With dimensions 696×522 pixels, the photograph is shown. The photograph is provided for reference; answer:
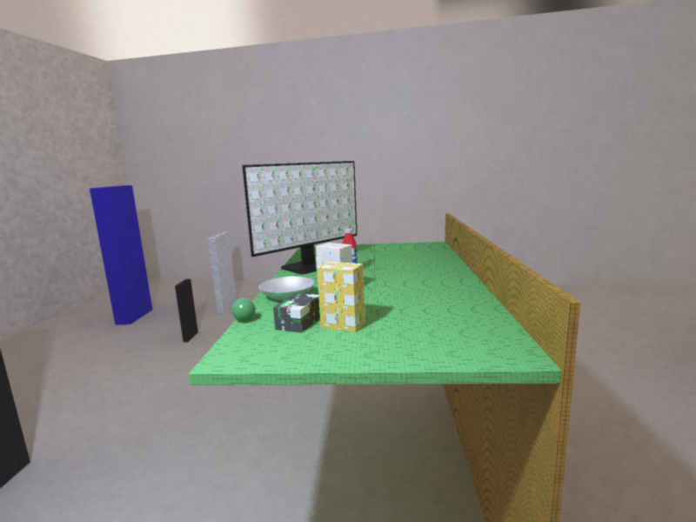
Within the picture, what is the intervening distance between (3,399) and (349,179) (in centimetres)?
178.6

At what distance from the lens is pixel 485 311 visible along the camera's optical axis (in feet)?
3.793

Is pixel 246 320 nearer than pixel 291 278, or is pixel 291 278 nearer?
pixel 246 320

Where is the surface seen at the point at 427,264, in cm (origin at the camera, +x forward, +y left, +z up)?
(171.7, -33.7, -1.3)

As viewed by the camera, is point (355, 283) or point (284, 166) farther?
point (284, 166)

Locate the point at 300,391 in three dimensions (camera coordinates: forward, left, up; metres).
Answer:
(2.375, 0.278, -0.767)

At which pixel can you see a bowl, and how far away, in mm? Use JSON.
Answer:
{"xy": [286, 286], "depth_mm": 1425}

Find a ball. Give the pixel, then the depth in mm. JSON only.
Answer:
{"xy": [243, 310], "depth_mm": 1129}

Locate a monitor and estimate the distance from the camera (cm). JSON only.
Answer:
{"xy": [298, 207], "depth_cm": 166.7}

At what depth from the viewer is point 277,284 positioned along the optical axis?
142.1cm

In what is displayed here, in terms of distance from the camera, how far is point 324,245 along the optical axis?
4.424ft

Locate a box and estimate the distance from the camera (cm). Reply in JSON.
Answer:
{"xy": [297, 312], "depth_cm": 105.5}

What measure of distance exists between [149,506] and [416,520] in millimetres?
1045

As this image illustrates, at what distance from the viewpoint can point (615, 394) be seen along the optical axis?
7.259 feet

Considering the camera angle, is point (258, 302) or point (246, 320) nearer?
point (246, 320)

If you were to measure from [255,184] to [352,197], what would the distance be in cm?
50.2

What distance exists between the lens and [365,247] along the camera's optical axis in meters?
2.108

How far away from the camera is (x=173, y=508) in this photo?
159.3 cm

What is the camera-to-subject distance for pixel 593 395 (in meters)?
2.213

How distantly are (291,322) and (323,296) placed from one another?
0.352ft

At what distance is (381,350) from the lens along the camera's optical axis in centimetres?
94.9
